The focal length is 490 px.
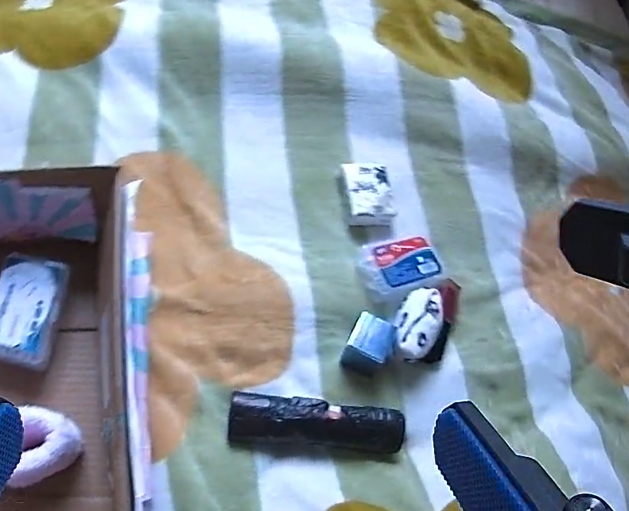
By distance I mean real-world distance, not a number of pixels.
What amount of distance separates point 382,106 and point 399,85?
3.7 cm

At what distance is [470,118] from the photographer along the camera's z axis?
0.562 metres

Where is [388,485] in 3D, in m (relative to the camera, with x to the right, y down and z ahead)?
(0.067, 0.189, 0.372)

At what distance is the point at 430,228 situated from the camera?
0.513m

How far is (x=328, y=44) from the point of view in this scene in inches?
21.57

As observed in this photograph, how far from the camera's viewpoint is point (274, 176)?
0.492m

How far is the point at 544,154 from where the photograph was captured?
570 millimetres

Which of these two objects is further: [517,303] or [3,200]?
[517,303]

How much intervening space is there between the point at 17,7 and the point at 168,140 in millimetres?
299

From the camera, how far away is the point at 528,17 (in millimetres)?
740

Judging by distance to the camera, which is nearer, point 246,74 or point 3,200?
point 3,200

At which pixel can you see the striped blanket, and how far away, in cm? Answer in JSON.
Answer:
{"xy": [230, 95], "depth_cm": 51.3}

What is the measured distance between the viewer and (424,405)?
1.387 feet

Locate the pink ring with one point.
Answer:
(51, 450)

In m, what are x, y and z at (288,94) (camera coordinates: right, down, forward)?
(-0.025, -0.179, 0.526)

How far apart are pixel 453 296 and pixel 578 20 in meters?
0.701

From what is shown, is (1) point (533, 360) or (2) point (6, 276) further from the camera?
(1) point (533, 360)

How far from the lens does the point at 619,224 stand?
0.101 m

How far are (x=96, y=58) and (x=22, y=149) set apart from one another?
0.137m
